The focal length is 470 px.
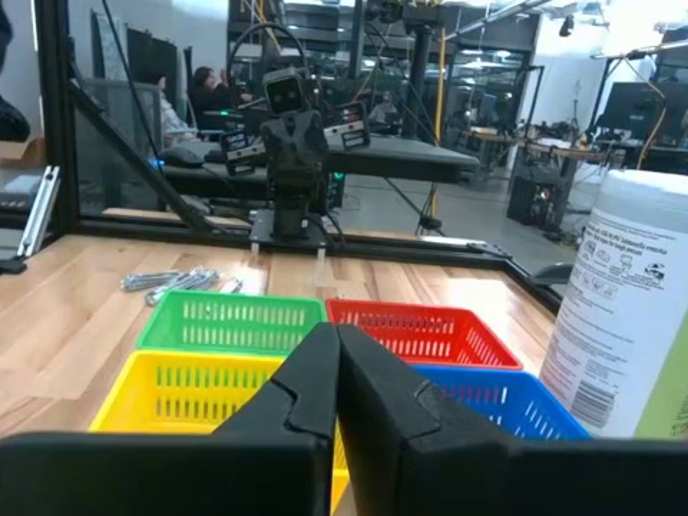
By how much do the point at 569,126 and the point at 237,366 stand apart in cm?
477.4

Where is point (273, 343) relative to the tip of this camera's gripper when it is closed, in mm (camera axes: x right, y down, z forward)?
(-70, 65, 343)

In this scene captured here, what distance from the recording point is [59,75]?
0.632 meters

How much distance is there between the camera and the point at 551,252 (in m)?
3.900

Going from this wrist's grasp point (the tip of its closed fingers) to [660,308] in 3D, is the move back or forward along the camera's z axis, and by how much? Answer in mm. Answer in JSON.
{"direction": "forward", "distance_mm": 234}

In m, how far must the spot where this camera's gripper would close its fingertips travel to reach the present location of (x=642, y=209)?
0.315

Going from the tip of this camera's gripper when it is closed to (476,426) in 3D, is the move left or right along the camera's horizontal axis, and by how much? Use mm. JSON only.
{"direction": "right", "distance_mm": 18}

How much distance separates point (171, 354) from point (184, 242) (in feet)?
1.472

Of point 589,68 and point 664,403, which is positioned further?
point 589,68

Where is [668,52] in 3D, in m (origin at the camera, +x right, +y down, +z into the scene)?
(2.712, -1.730, 4.172)

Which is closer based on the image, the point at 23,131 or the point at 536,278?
the point at 536,278

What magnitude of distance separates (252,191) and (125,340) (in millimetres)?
642

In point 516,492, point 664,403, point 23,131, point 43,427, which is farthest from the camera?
point 23,131

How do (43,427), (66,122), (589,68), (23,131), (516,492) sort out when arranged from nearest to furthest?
(516,492) < (43,427) < (66,122) < (23,131) < (589,68)

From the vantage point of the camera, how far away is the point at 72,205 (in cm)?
70.7

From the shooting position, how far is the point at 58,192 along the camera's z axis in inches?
27.17

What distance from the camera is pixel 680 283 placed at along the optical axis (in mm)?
336

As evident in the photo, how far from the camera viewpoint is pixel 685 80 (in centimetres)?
407.7

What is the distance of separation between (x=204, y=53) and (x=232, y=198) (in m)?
3.742

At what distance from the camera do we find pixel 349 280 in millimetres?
679

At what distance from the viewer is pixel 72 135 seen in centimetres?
67.5

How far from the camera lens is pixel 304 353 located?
0.086 m

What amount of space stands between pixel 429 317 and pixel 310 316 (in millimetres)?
121

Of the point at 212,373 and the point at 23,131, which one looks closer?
the point at 212,373

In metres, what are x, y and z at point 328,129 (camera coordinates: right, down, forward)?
(-0.020, -0.159, 0.578)

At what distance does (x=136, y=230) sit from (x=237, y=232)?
163 mm

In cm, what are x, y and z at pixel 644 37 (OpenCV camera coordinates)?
(266.3, -196.5, 440.8)
